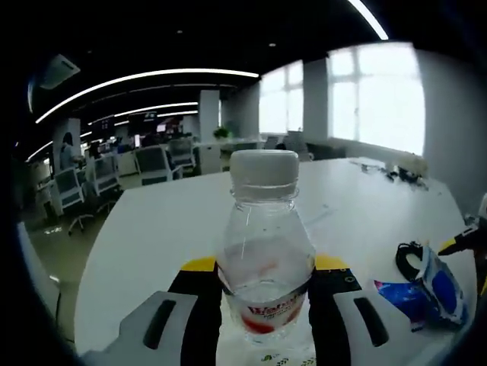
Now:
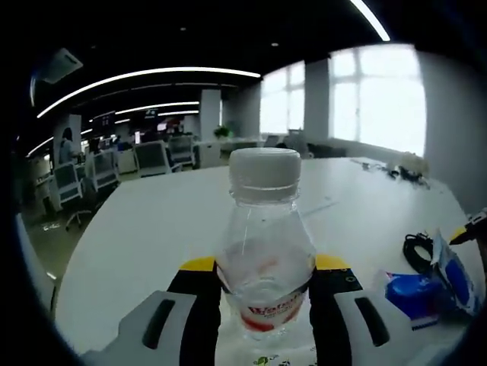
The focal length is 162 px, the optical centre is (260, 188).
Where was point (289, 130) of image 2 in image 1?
[288, 131]
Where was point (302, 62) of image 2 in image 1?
[300, 62]
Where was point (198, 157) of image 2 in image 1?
[198, 159]
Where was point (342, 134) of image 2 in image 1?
[342, 133]
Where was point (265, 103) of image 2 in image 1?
[264, 103]
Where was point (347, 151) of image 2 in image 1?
[346, 150]
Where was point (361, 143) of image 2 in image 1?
[361, 142]
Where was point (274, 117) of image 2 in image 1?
[273, 116]
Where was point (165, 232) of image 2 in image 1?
[174, 242]
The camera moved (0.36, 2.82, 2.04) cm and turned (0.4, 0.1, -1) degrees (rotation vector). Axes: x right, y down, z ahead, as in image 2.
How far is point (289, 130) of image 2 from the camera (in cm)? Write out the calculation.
In image 1: (288, 131)
Lens distortion: small
Corrected for the turn = (288, 131) rotated by (-0.4, -0.1, 1) degrees = (289, 133)
Parallax in y = 133 − 130 = 3 px, too small to triangulate
Depth by eye ≈ 186.9 cm
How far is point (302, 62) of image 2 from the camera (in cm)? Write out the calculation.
In image 1: (300, 62)
Lens distortion: too large to triangulate
Depth by eye ≈ 268.8 cm
